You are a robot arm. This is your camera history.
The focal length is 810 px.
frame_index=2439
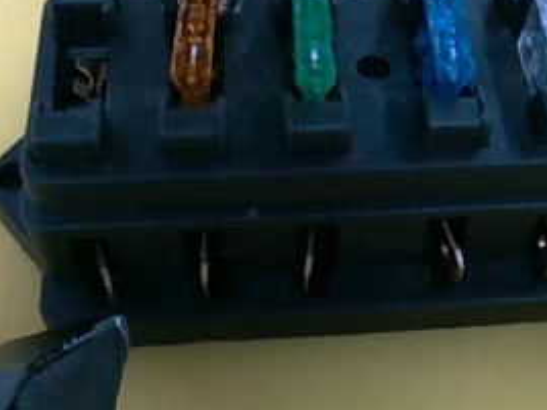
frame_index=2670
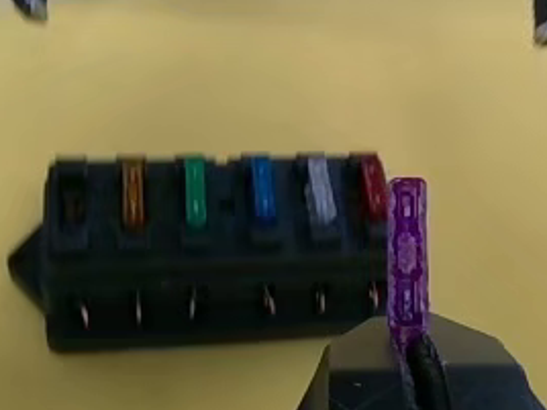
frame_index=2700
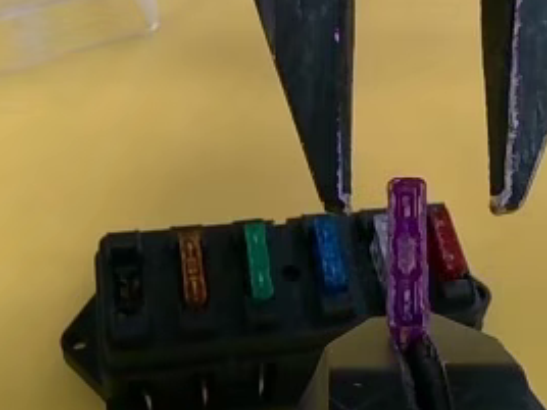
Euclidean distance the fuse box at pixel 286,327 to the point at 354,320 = 16 mm
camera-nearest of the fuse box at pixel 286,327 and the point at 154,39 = the fuse box at pixel 286,327
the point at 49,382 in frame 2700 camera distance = 202 mm
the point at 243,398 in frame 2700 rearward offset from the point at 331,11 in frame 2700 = 97 mm
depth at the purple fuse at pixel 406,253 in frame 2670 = 87 mm
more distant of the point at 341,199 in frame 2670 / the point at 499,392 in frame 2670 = the point at 341,199 in frame 2670
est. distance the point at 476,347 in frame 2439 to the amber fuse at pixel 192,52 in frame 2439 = 58 mm
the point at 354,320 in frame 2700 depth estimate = 184 mm
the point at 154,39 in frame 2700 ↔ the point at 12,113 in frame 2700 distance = 54 mm
